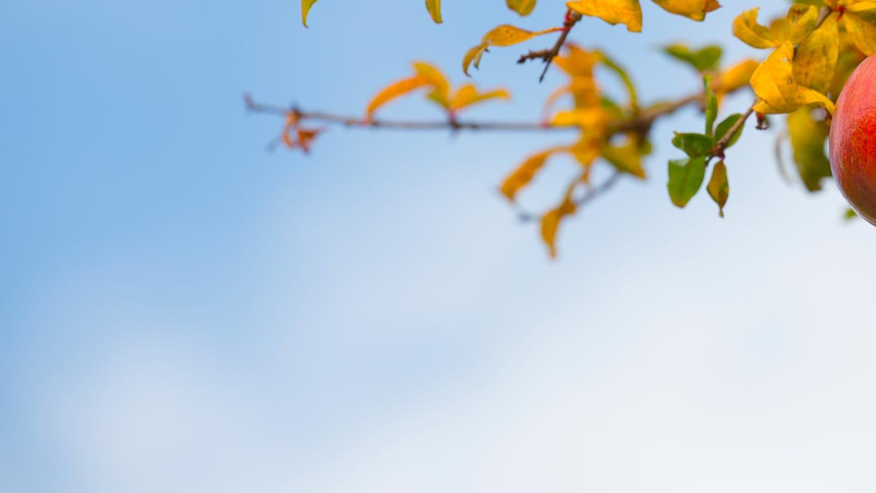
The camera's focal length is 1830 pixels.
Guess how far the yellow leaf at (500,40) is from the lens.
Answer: Close to 78.7 centimetres.
